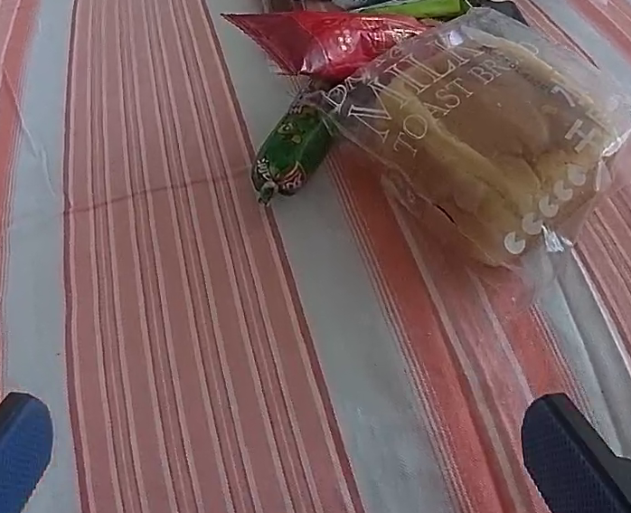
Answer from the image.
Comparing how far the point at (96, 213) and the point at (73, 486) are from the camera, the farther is the point at (96, 213).
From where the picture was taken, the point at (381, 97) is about 7.1 in away.
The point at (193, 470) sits 6.3 in from the camera.
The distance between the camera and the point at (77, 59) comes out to 10.9 in.
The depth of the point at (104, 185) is 8.8 in.
